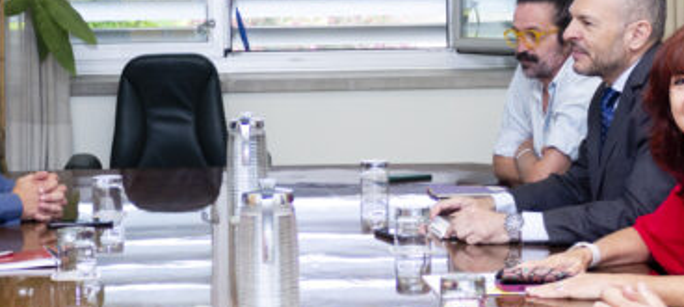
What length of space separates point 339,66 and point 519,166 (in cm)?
181

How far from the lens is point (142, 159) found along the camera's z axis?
5.42 meters

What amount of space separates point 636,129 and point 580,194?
0.54m

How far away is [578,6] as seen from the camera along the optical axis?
11.7 ft

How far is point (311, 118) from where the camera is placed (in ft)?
19.4

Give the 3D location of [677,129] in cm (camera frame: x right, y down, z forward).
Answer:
(65, -5, 255)

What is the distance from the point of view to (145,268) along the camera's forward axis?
257 cm

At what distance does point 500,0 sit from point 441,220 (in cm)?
291

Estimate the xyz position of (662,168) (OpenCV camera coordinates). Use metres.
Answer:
(0.64, 0.03, 2.66)

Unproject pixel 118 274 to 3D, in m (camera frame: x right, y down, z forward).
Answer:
(-0.43, 0.23, 2.50)

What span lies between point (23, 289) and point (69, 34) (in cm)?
345

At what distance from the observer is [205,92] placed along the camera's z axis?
548 cm

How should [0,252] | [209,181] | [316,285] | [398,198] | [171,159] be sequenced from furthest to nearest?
[171,159] > [209,181] > [398,198] > [0,252] > [316,285]

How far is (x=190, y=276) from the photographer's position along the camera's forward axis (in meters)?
2.49

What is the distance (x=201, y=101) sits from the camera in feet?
18.0

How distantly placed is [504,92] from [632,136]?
2.79m

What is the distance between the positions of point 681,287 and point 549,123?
79.0 inches

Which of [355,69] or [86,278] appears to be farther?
[355,69]

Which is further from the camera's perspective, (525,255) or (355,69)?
(355,69)

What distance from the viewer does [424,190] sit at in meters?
3.73

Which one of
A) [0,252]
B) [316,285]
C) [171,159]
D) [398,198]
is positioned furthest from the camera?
[171,159]

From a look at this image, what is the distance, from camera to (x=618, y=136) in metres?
3.23

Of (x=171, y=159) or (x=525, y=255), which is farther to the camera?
(x=171, y=159)
